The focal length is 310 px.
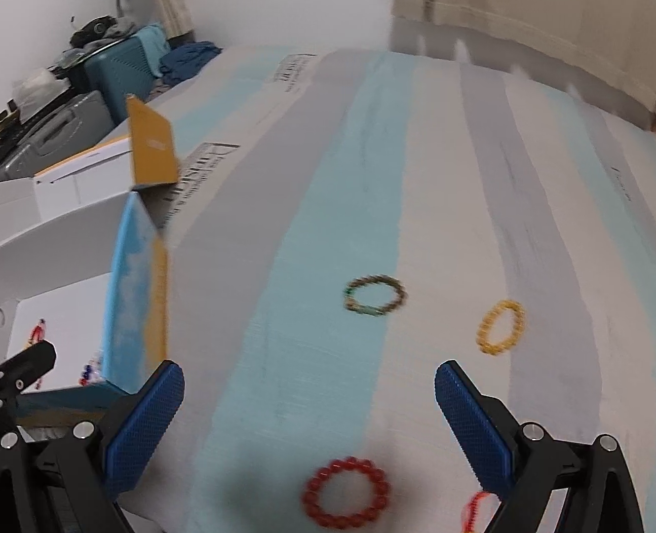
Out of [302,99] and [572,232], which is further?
[302,99]

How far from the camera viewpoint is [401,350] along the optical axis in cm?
30.7

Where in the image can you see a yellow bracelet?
(500, 326)

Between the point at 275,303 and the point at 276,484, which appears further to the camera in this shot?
the point at 275,303

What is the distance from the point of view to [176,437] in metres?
0.25

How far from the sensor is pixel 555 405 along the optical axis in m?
0.25

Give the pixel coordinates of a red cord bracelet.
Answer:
(474,515)

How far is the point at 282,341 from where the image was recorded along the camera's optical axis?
317 mm

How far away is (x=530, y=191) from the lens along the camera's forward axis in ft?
1.58

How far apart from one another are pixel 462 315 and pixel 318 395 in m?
0.18

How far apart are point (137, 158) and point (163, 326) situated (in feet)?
0.68

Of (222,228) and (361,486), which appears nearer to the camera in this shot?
(361,486)

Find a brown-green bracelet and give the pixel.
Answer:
[376,294]

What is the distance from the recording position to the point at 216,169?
52.8 cm

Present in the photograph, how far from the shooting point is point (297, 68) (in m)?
0.84

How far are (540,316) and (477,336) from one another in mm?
103

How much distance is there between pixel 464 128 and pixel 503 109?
222 mm

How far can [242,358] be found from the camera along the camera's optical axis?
1.002 ft

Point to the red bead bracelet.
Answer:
[346,492]

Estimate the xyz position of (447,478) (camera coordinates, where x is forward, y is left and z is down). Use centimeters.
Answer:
(22.5, -11.3, 19.4)

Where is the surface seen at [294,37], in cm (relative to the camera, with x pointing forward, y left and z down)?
(96.5, 11.8, -88.9)

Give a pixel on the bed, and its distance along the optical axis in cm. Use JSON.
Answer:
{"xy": [430, 161], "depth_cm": 53.0}
